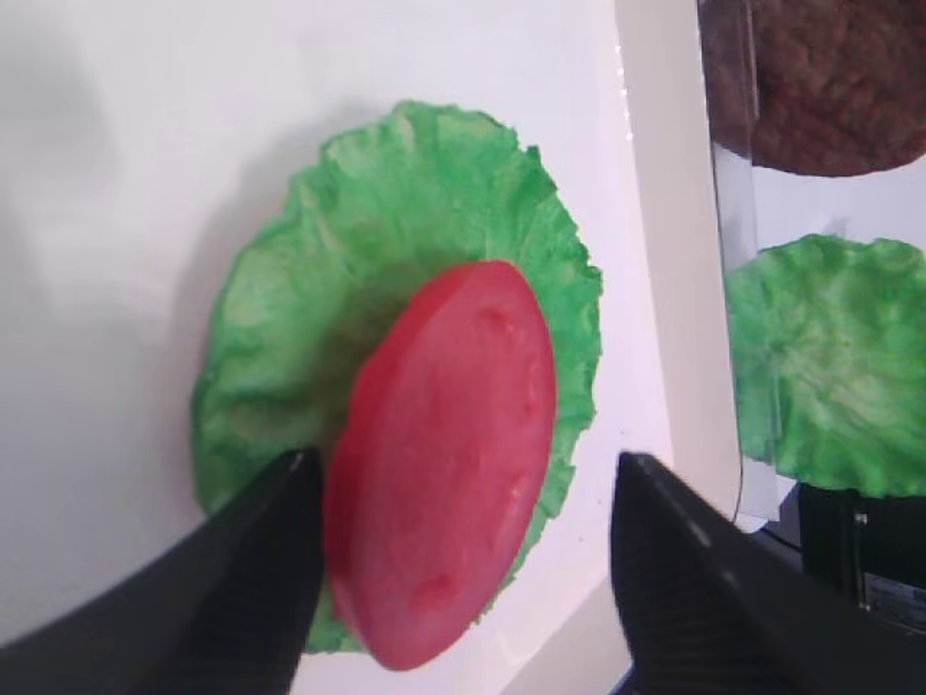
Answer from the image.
### Left of the end effector or right of it, where's the lettuce near (828, 310)?
right

### how far in front of the tool tip is the lettuce near (828, 310), along the approach
[centimeters] Leave out the unit.
16.2

### What distance separates the tomato slice from the camera? [centimeters] Leave out the unit.
13.8

